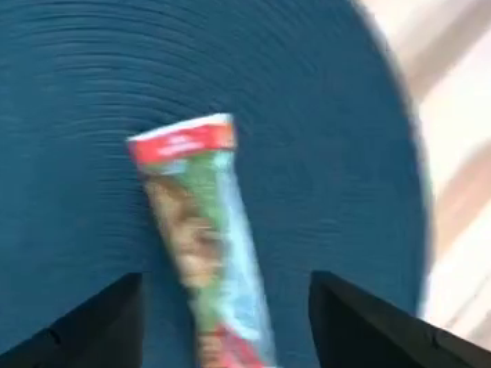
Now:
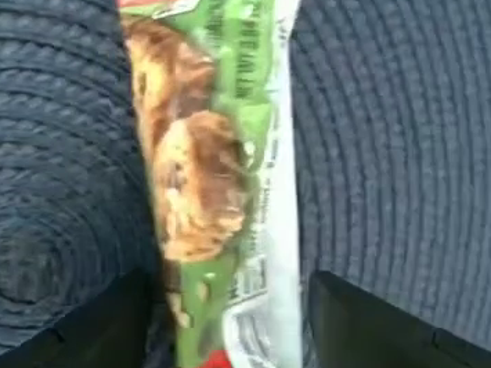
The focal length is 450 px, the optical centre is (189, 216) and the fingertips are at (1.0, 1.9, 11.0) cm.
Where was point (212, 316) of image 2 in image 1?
[214, 305]
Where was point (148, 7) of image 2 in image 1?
[155, 166]
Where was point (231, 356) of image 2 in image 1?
[230, 323]
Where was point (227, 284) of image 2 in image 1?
[219, 289]
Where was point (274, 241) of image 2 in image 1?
[240, 264]
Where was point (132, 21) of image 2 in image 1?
[147, 173]
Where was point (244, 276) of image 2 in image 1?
[227, 283]
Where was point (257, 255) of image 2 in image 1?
[232, 272]
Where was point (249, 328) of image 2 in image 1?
[237, 308]
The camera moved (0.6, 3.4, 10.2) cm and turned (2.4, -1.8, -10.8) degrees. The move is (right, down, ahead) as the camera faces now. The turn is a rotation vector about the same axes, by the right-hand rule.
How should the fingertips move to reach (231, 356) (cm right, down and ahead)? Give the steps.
In image 1: (230, 323)
Lens distortion: small
Without the rotation = (230, 323) rotated by (-2.4, 1.8, 10.8) degrees = (222, 351)
Disparity in x = 222 − 231 = -9 px, too small to triangulate
Depth ≈ 9.5 cm
Right of the camera = (x − centre x) × depth / focal length = (231 − 189) × 9.5 / 450 = 0.9 cm
Down from the camera = (y − centre y) × depth / focal length = (356 − 216) × 9.5 / 450 = 3.0 cm
From the fingertips = (right, down, depth) − fingertips = (0.9, 3.0, 9.5) − (1.0, 1.9, 11.0) = (-0.1, 1.1, -1.5) cm
If I closed now, would that point be between the fingertips? yes
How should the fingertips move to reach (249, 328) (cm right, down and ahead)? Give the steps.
In image 1: (237, 308)
Lens distortion: small
Without the rotation = (237, 308) rotated by (-2.4, 1.8, 10.8) degrees = (232, 337)
Disparity in x = 232 − 249 = -17 px
Pixels from centre = 232 − 189 = 43 px
Depth = (focal length × move right − pixels from centre × move ahead) / disparity = (450 × 0.6 − 43 × 10.2) / (-17) = (270 − 438.6) / (-17) = -168.6 / (-17) = 9.9 cm
Right of the camera = (x − centre x) × depth / focal length = (249 − 189) × 9.9 / 450 = 1.3 cm
Down from the camera = (y − centre y) × depth / focal length = (328 − 216) × 9.9 / 450 = 2.5 cm
From the fingertips = (right, down, depth) − fingertips = (1.3, 2.5, 9.9) − (1.0, 1.9, 11.0) = (0.3, 0.6, -1.1) cm
If I closed now, would that point be between the fingertips? yes
